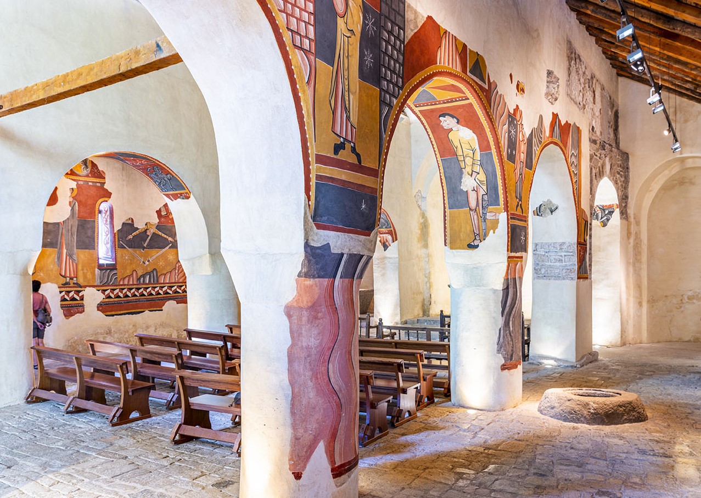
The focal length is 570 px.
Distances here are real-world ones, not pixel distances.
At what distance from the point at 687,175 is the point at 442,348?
425 inches

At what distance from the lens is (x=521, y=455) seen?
576 cm

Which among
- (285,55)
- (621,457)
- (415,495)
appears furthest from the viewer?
(621,457)

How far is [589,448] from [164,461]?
14.2 ft

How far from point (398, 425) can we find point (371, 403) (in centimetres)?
82

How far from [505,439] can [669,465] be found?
62.7 inches

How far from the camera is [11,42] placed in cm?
754

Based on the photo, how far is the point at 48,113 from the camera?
7.92 meters

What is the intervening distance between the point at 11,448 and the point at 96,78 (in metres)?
3.83

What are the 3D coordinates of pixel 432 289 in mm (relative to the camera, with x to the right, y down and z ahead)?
(2462, 1223, 17047)

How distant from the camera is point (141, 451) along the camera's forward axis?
564 centimetres

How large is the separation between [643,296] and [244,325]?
13975mm

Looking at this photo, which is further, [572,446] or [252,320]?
[572,446]

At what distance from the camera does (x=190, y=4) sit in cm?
378

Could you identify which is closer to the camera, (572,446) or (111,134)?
(572,446)

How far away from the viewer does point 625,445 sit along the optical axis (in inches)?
239

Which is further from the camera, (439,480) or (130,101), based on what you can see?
(130,101)

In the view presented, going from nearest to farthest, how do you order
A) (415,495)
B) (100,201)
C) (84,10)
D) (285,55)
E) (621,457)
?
(285,55) → (415,495) → (621,457) → (84,10) → (100,201)

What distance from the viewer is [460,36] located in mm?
6559

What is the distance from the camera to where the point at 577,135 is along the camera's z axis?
11.2 meters

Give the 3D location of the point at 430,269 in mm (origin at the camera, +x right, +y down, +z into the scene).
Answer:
(2388, 609, 16984)

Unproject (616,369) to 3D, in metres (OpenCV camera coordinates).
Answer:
(5.16, 2.34, 10.98)

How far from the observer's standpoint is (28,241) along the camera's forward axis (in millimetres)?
7695
